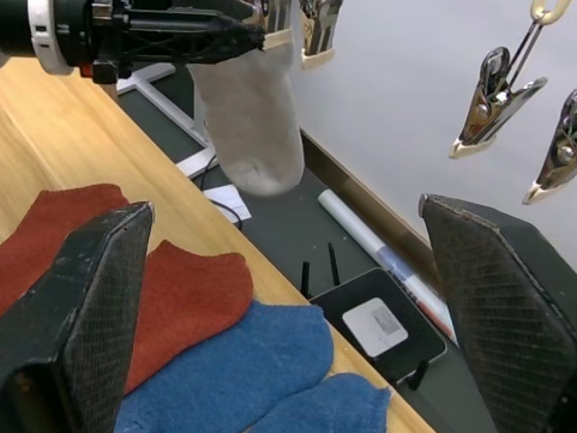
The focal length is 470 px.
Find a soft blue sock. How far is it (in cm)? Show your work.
Pixel: (226, 382)
Opposite edges: (192, 349), (247, 426)
Size in pixels = √((247 - 192)² + (426 - 349)²) = 95 px
Physical size ≈ 5.9 cm
Distance = focal length × physical size / size in pixels = 470 × 5.9 / 95 = 29.2 cm
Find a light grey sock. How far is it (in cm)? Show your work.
Pixel: (252, 124)
Opposite edges: (210, 136), (296, 114)
Size in pixels = √((296 - 210)² + (136 - 114)²) = 89 px
Physical size ≈ 6.1 cm
Distance = focal length × physical size / size in pixels = 470 × 6.1 / 89 = 32.2 cm
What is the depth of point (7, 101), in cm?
49.2
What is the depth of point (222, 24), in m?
0.237
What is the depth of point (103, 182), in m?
0.423
